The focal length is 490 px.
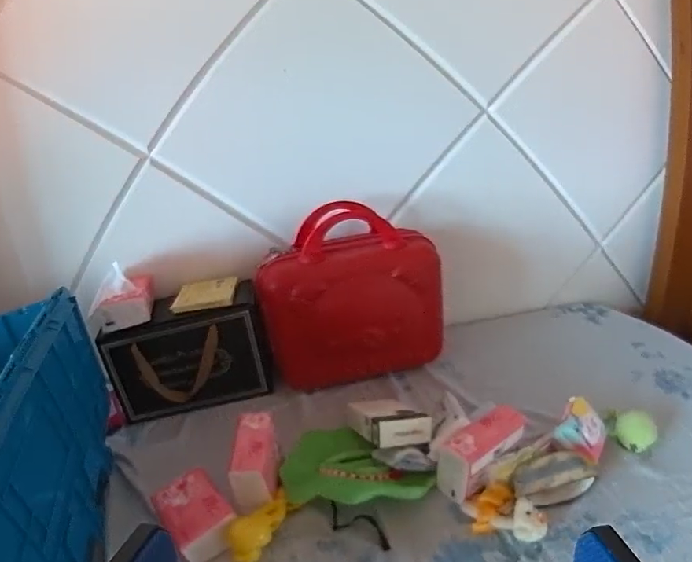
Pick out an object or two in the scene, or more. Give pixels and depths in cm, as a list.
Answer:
- blue crate (9, 448): 35.1 cm

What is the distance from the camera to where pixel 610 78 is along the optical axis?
856mm

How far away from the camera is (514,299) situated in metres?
1.018

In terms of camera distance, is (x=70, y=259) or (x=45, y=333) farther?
(x=70, y=259)

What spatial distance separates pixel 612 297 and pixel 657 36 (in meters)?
0.667

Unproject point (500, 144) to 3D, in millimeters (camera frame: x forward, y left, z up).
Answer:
(879, -289, 275)

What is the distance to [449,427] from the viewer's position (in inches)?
23.36

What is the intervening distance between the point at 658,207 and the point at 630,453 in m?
0.697

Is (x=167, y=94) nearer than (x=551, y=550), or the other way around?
(x=551, y=550)

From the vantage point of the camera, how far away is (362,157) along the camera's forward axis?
843 millimetres

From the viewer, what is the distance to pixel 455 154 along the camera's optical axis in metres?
0.871

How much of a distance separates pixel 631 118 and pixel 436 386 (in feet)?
2.431

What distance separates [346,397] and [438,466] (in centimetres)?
25.6

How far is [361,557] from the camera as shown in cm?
50.7

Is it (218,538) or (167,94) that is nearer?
(218,538)

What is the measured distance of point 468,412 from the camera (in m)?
0.733

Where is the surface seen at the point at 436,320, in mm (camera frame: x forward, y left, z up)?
(806, -153, -65)

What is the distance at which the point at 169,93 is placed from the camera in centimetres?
72.9
